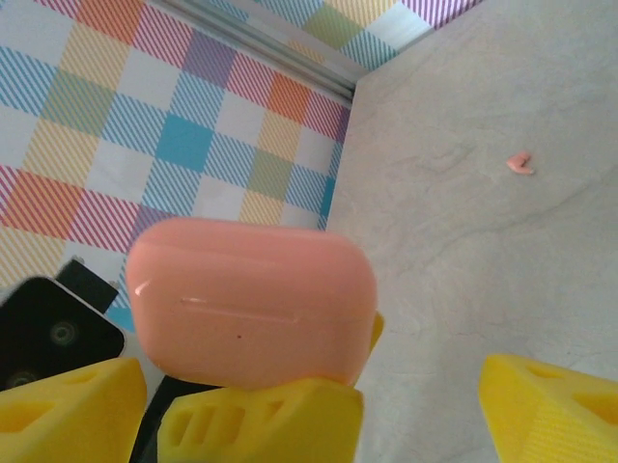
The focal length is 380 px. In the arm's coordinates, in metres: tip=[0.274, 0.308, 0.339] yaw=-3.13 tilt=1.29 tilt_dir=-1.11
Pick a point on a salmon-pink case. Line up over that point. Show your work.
Salmon-pink case: at (243, 306)
Where the gripper would land: (310, 375)
Error right in the image ≈ 0.014 m, after correcting for the viewing angle (in raw pixels, the point is left of the landing spot)
Error up in the image ≈ 0.008 m
Image right, in the arm's axes = (cos(yaw), sin(yaw)) = (cos(-3.13), sin(-3.13)) = (-1.000, -0.012)
Image up, in the arm's axes = (-sin(yaw), cos(yaw)) = (0.012, -1.000)
Move = error right * image right + error up * image up = 0.014 * (-1.000, -0.012) + 0.008 * (0.012, -1.000) = (-0.014, -0.008) m
Target = tip + move = (0.274, 0.308) + (-0.014, -0.008) = (0.260, 0.300) m
Length of the move = sqrt((-0.014)^2 + (-0.008)^2) = 0.016 m
Already lined up (within 0.02 m)? 0.016 < 0.02, so yes
